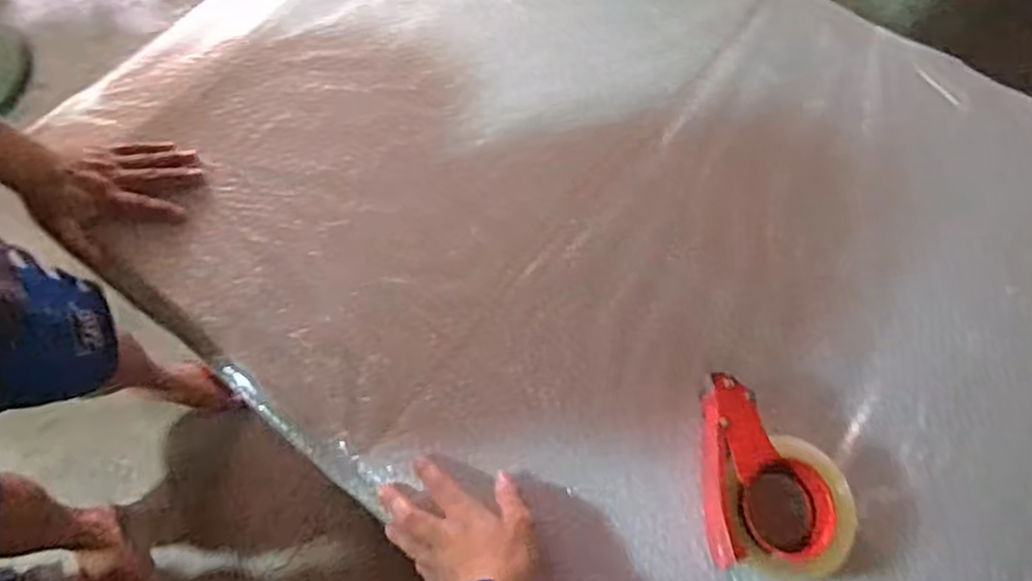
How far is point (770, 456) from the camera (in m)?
0.615
